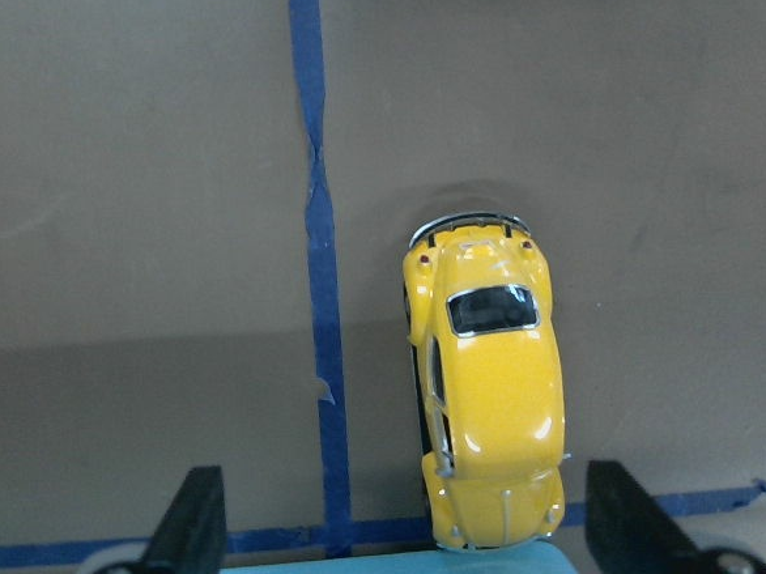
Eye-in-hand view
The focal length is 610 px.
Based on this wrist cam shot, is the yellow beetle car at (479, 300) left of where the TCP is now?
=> No
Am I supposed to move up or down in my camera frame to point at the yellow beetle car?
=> To point right at the yellow beetle car, the image-frame shift for the gripper is up.
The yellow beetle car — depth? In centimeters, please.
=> In camera coordinates, the yellow beetle car has a depth of 18.6 centimeters.
